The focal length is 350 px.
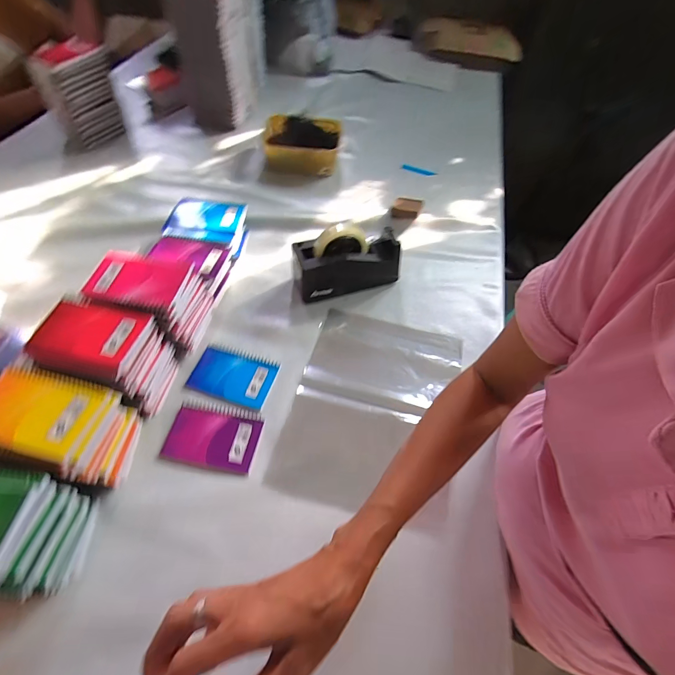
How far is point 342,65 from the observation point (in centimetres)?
136.2

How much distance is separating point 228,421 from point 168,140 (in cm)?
91.2

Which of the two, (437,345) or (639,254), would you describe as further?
(437,345)

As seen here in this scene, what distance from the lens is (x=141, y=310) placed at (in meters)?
0.49

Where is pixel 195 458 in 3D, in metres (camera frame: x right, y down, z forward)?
(-0.200, 0.171, 0.490)

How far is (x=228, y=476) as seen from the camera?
481 mm

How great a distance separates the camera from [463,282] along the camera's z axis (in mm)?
737

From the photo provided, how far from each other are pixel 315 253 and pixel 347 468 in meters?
0.38

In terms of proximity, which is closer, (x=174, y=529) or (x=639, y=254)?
(x=639, y=254)

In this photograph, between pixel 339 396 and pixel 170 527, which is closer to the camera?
pixel 170 527

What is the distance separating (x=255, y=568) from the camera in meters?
0.42

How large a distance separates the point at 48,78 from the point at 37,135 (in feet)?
0.53

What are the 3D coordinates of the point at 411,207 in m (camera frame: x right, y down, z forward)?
(0.185, -0.321, 0.861)

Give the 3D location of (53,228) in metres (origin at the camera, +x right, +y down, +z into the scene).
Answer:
(-0.590, -0.226, 0.732)

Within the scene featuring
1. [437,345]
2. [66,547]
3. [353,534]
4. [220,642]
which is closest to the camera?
[220,642]

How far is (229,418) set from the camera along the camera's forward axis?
527mm

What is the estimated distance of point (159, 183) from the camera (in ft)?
2.84

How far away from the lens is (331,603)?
0.23 m

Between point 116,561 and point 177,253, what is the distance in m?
0.49

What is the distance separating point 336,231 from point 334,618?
53.3 centimetres

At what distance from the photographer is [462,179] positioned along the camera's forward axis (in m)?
1.02

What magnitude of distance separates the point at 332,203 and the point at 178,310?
0.51 m

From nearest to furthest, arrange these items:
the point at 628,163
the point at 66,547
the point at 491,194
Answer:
the point at 66,547
the point at 491,194
the point at 628,163
